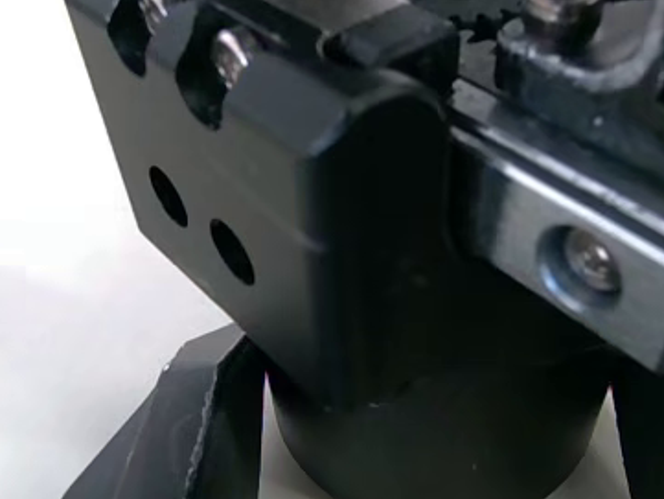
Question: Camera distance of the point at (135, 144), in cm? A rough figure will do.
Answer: Depth: 7 cm.

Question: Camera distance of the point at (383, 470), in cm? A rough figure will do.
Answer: Depth: 8 cm.

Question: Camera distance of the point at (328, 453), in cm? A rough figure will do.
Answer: Depth: 8 cm.

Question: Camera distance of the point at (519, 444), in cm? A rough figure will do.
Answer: Depth: 8 cm.

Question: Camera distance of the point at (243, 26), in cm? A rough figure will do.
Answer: Depth: 6 cm.

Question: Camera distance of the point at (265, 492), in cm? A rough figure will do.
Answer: Depth: 10 cm.

